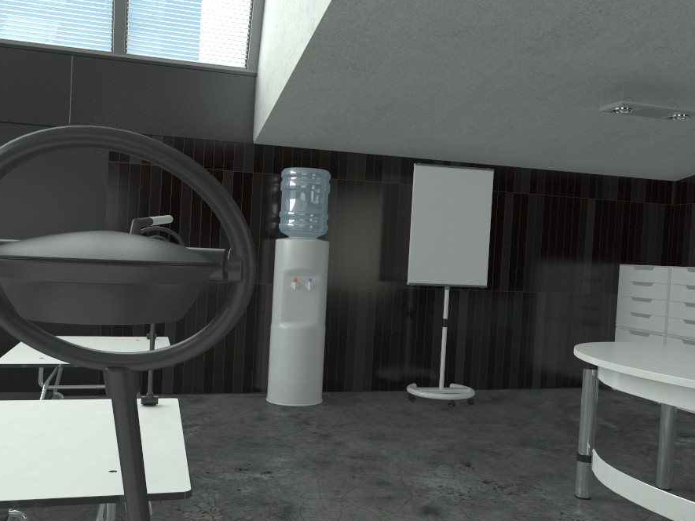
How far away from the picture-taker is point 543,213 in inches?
246

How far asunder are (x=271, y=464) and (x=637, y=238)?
4.39 meters

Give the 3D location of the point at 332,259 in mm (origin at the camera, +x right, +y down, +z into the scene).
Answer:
(-122, -9, 5694)

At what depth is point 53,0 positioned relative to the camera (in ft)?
16.6

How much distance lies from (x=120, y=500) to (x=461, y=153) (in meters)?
4.80

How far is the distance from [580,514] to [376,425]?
5.71ft

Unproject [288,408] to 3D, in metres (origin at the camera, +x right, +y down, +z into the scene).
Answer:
(-0.43, 1.09, 5.09)

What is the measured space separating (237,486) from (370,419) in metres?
1.63

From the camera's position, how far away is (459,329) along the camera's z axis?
19.8 ft

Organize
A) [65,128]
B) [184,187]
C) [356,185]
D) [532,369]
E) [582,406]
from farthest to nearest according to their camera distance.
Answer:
[532,369] → [356,185] → [184,187] → [582,406] → [65,128]

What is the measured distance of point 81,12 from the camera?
16.8 feet

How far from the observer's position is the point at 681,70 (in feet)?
13.5

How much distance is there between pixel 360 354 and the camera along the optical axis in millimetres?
5794

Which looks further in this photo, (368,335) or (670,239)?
(670,239)

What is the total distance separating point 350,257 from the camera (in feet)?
18.8

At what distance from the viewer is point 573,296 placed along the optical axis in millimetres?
6347

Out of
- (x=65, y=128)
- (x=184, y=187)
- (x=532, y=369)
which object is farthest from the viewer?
(x=532, y=369)

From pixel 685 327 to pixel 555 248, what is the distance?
4.16ft

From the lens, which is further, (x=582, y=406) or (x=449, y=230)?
(x=449, y=230)

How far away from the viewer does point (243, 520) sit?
295 centimetres

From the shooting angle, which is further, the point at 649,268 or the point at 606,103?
the point at 649,268

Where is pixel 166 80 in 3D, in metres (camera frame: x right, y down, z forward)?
(-1.37, -1.37, 5.33)

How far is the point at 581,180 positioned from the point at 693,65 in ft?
7.68
